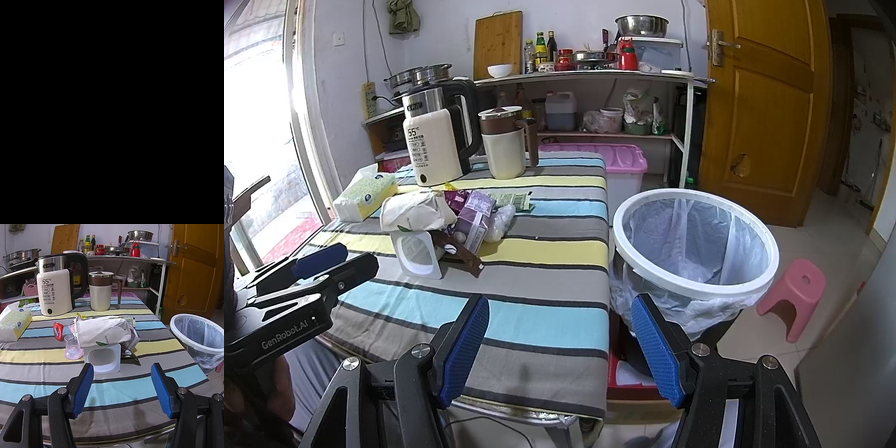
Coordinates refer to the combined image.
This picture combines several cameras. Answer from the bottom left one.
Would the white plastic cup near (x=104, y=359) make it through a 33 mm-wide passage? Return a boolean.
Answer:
false
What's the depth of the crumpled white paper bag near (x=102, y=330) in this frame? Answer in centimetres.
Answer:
About 19.4 cm.
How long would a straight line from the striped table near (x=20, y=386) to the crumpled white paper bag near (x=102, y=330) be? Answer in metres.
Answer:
My estimate is 0.193 m.
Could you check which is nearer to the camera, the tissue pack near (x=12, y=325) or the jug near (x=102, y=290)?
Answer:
The tissue pack sits closer.
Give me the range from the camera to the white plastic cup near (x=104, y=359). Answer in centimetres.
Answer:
Around 22.0 cm.
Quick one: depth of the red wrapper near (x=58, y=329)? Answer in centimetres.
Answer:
Estimated at 28.6 cm.
